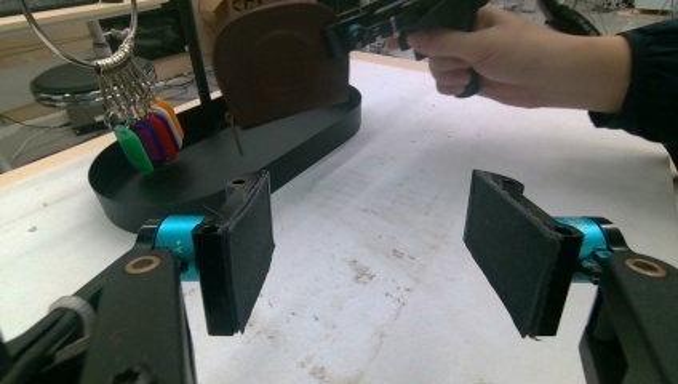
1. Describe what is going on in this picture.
A person's hand is holding a black tool near a brown item, beside a stand with a black base. A bunch of colourful key tags hangs from a metal ring on the left. The two dark jaws of a gripper with blue parts are open in the foreground.
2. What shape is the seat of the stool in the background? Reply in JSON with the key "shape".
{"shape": "round"}
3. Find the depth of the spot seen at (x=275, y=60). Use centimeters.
26.7
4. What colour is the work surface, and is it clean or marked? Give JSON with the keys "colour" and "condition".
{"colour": "white", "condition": "marked"}
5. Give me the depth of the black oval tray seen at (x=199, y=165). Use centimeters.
34.1
